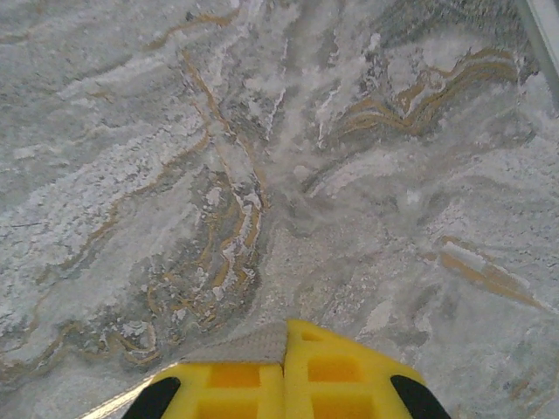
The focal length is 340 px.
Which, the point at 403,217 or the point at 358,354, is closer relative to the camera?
the point at 358,354

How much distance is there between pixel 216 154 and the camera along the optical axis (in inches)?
5.99

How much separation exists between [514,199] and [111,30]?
19.4 centimetres

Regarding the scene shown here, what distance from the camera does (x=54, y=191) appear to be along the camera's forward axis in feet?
0.516

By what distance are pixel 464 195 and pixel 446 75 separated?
5.2 cm

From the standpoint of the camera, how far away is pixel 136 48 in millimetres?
152

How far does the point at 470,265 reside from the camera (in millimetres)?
148

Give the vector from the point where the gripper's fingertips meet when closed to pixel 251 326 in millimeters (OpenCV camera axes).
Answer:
(-14, 17, 61)

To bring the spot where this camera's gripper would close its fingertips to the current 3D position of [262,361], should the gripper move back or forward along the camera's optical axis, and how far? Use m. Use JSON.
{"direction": "back", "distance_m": 0.024}

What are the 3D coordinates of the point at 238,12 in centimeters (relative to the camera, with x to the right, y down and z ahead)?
(-1.9, -8.7, 14.9)

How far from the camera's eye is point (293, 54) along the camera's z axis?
149mm

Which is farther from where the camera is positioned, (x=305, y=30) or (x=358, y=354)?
(x=305, y=30)

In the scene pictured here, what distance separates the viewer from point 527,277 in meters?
0.147

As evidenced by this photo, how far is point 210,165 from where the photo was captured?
153 millimetres

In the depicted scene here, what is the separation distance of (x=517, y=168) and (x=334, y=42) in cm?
9.6

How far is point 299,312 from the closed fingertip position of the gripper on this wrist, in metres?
0.061

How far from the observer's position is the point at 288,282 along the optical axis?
0.153 m

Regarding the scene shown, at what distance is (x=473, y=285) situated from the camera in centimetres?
14.8

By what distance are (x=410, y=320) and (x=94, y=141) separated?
0.164 m

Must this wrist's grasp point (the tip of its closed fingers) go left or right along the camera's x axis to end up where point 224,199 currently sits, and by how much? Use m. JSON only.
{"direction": "left", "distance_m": 0.026}

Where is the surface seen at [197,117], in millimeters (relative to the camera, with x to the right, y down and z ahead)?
(-37, -41, 152)

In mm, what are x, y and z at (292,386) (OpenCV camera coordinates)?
(2, 32, 61)

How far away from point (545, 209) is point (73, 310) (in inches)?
8.55

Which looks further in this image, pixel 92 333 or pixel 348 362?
pixel 92 333

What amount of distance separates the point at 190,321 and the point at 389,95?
13.5cm
